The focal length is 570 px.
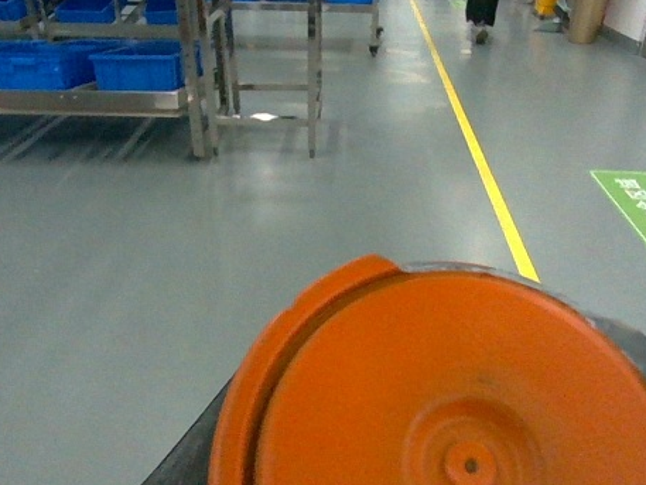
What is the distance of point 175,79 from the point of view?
8.000 ft

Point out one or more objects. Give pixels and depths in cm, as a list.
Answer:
- round orange cap [468, 434]: 7.3 cm

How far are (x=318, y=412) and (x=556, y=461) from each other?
31mm

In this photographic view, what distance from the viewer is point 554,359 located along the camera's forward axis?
0.074m

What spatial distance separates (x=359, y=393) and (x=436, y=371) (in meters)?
0.011

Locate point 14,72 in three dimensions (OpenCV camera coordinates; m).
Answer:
(-1.328, -0.733, 2.433)

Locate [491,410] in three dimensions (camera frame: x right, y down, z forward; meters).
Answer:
(0.022, 0.022, 0.074)

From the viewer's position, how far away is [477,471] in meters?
0.071

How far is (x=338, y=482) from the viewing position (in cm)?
7.3

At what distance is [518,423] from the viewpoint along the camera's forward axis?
73 millimetres

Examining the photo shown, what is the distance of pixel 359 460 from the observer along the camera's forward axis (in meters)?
0.074

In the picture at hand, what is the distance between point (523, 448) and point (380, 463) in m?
0.018

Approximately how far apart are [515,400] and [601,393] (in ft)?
0.035

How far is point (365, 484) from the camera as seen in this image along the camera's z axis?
2.86 inches

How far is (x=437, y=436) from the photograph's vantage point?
2.90 inches
